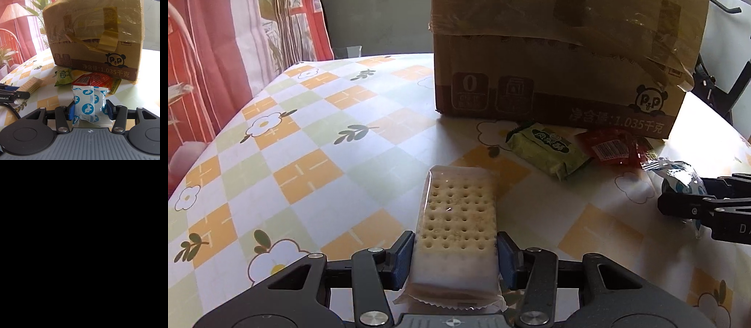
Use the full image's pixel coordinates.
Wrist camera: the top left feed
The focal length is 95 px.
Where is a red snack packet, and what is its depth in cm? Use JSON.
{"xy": [95, 79], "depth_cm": 21.1}
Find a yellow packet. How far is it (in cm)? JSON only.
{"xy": [115, 86], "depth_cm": 20.8}
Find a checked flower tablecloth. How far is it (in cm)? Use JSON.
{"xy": [154, 97], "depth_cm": 16.3}
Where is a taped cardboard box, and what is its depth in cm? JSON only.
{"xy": [95, 33], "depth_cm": 18.8}
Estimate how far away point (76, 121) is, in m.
0.12
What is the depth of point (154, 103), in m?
0.15
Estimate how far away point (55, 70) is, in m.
0.32
